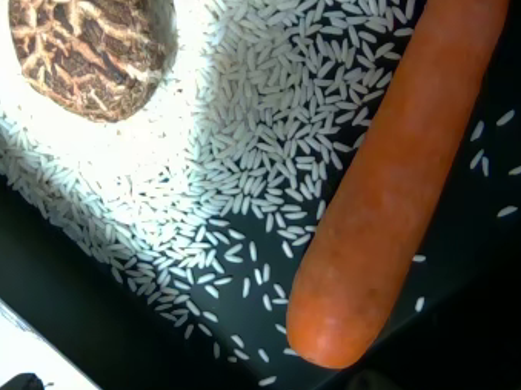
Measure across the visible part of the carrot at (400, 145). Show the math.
True size: about 2.4 cm
Edges: (369, 131), (449, 168)
Size in the image = sqrt((449 - 369)^2 + (168 - 131)^2) = 88 px
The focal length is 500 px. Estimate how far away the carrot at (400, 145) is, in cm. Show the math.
Distance = focal length * true size / size in the image = 500 * 2.4 / 88 = 13.6 cm
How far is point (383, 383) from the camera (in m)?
0.085
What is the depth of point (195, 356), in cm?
18.3
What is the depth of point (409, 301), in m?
0.176
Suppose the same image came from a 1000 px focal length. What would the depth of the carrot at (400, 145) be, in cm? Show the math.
Distance = focal length * true size / size in the image = 1000 * 2.4 / 88 = 27.3 cm
